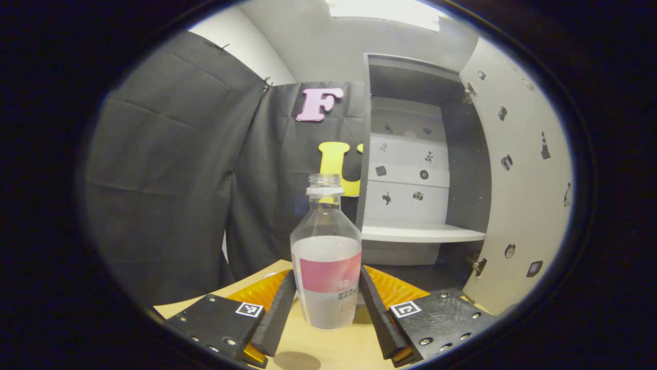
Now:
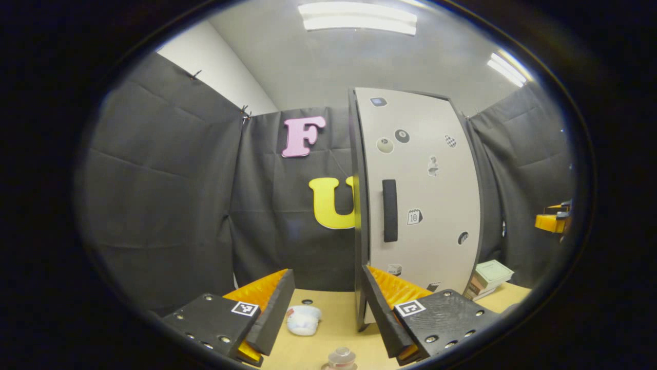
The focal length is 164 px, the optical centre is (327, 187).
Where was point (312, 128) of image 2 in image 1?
[329, 97]
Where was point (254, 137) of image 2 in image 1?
[272, 103]
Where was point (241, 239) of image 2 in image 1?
[241, 197]
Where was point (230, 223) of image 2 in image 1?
[233, 180]
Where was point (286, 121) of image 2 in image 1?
[305, 90]
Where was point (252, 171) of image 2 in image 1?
[264, 132]
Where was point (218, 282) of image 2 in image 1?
[207, 240]
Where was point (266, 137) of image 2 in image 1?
[283, 103]
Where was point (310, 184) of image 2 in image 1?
[320, 146]
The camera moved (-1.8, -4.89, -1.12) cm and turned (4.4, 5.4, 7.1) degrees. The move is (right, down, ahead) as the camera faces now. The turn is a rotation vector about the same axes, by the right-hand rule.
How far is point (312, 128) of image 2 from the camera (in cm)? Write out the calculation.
In image 1: (329, 97)
Lens distortion: too large to triangulate
Depth ~ 33.3 cm
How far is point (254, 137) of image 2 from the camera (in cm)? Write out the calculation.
In image 1: (272, 103)
Lens distortion: too large to triangulate
Depth ~ 32.7 cm
